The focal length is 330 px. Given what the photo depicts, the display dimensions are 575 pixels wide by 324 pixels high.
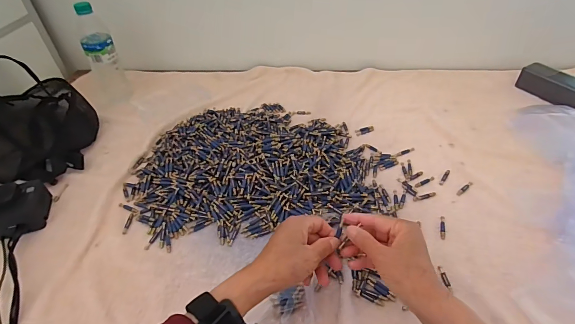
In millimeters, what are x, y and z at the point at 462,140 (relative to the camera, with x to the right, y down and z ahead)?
(339, -42, 631)

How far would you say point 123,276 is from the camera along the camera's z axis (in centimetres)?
46.2

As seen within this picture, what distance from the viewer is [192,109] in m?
0.749

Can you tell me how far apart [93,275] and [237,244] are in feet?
0.665

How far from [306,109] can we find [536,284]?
0.502 meters

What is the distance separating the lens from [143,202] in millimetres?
555

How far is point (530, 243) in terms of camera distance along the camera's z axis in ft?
1.522

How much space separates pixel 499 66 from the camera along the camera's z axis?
78.0 cm

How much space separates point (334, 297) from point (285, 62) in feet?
2.450

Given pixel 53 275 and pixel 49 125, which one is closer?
pixel 53 275

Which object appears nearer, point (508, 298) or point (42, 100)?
point (508, 298)

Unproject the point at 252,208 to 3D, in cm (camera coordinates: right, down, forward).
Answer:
(-5.7, 7.5, 53.3)

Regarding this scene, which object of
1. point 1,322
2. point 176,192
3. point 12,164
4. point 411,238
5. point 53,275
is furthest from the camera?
point 12,164

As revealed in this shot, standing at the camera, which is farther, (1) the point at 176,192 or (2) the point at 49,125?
(2) the point at 49,125

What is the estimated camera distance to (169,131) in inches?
27.27

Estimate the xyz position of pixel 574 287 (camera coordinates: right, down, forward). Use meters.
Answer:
(0.359, 0.157, 0.412)

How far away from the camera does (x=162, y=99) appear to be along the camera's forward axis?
789mm

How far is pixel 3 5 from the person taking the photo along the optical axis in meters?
0.725

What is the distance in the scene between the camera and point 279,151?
601mm

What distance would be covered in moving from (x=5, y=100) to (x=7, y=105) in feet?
0.036

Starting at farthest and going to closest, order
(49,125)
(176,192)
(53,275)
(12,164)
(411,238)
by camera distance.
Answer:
(49,125) > (12,164) > (176,192) > (53,275) > (411,238)

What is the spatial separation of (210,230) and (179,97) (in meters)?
0.410

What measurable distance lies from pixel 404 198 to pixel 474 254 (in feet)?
0.413
